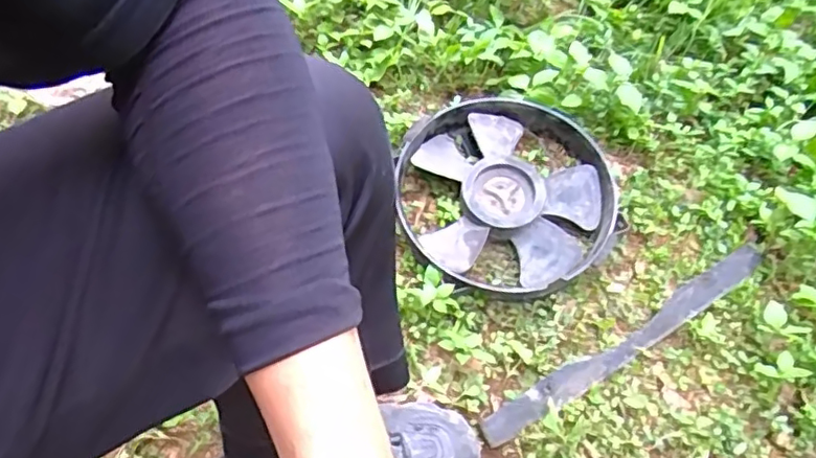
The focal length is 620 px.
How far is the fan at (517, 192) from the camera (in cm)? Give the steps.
Endpoints: (395, 201), (619, 201)
Physical span ~ 31.2 cm
Apparent span = 619 - 395 = 224 px
Depth = focal length * physical span / apparent span = 620 * 31.2 / 224 = 86.4 cm
